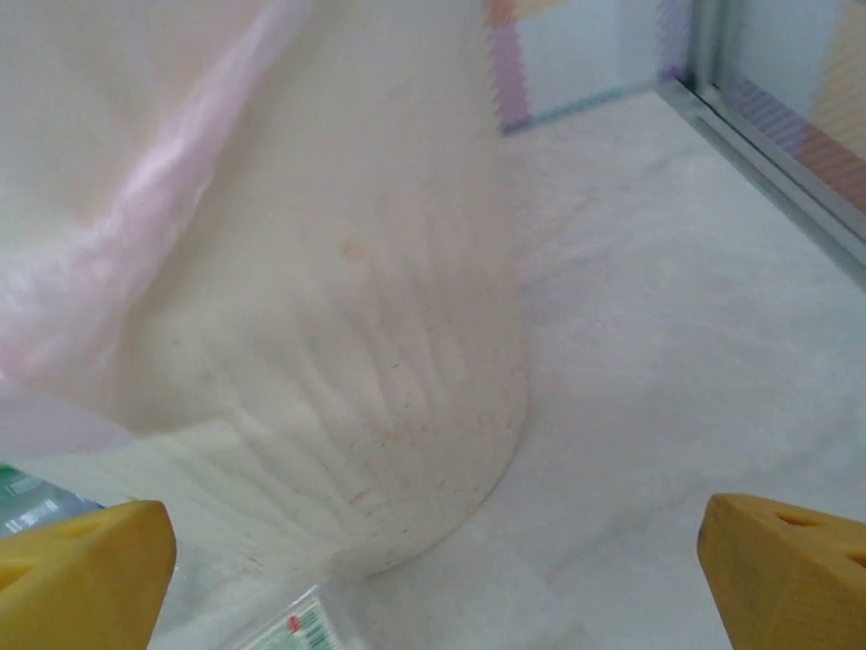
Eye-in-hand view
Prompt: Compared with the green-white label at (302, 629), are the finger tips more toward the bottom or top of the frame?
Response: top

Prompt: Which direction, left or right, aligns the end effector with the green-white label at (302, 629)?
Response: left

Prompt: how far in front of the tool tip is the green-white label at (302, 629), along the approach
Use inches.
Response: 2.2 inches

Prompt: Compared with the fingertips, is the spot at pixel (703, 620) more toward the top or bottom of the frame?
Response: bottom

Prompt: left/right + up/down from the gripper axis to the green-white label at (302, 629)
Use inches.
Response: 1.9 inches left, 4.4 inches down

